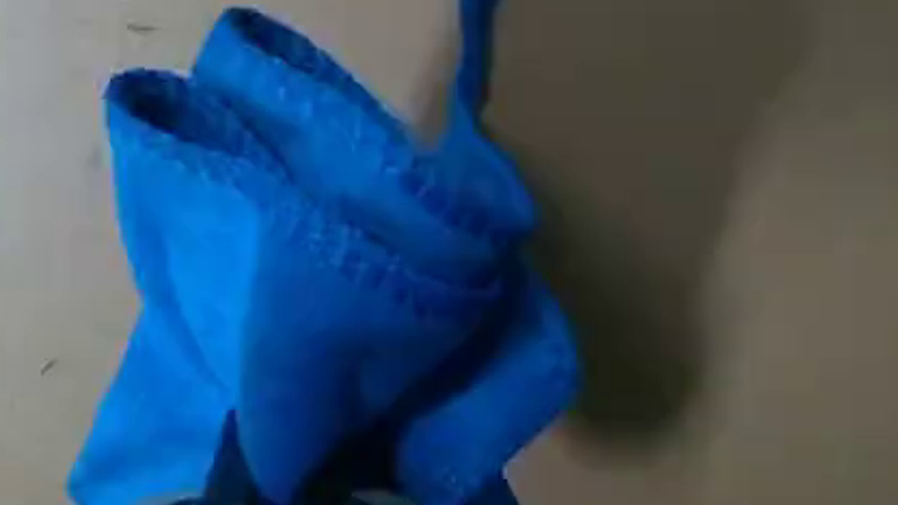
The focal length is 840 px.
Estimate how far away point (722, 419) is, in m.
0.249
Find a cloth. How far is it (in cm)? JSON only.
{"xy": [342, 292], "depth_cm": 12.5}
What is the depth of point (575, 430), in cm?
25.4
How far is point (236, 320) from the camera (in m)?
0.132
